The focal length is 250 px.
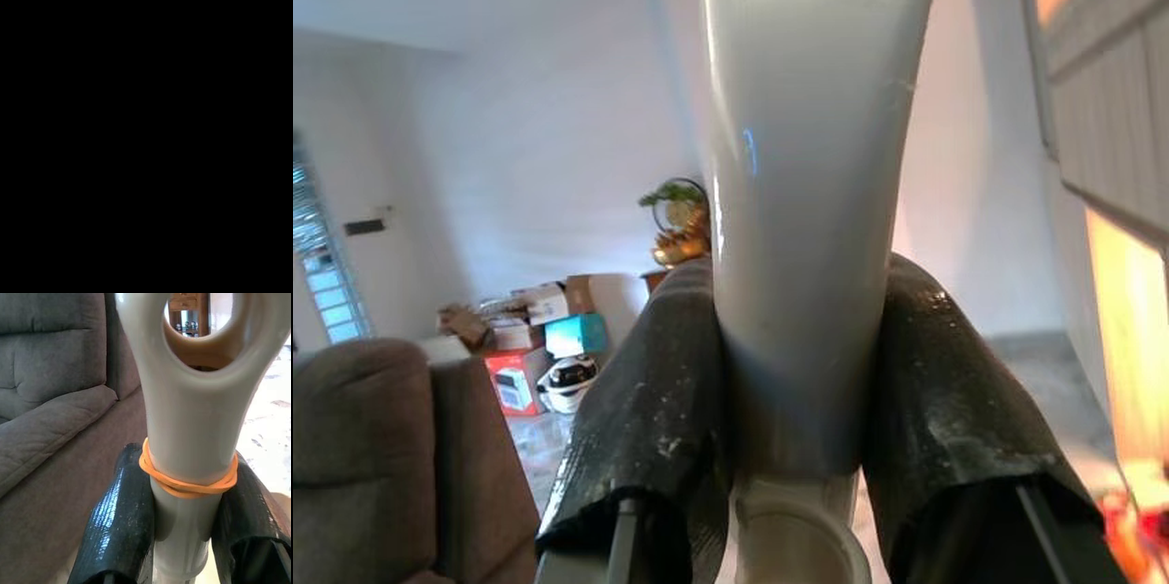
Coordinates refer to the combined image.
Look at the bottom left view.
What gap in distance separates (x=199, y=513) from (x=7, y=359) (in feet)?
3.353

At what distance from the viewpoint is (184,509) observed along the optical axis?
0.207 ft

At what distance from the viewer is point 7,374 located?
0.920 metres

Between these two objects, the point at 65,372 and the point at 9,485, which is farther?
the point at 65,372

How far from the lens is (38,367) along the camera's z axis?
82.7 cm

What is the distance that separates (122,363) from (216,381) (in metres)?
0.843

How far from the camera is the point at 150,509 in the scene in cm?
6.3

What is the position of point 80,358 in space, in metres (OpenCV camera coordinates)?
(-0.202, -0.248, 0.785)

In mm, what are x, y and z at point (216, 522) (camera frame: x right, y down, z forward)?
(20, 24, 69)

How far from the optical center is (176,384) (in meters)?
0.061

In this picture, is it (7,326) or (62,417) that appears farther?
(7,326)

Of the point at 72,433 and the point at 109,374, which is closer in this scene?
the point at 72,433

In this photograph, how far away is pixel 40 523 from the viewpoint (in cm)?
65.3

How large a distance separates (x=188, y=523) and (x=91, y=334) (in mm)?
808

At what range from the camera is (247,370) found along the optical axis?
0.060 metres

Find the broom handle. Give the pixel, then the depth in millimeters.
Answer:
(199, 414), 63 millimeters

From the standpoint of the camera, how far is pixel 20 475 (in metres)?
0.580

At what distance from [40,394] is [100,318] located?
317mm
